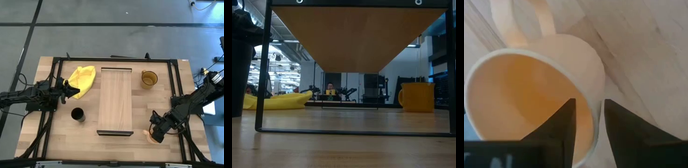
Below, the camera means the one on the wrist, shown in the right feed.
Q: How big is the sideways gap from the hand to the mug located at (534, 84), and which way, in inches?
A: Left by 2.2 inches.
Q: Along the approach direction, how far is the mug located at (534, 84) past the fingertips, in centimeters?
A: About 5.6 centimeters.
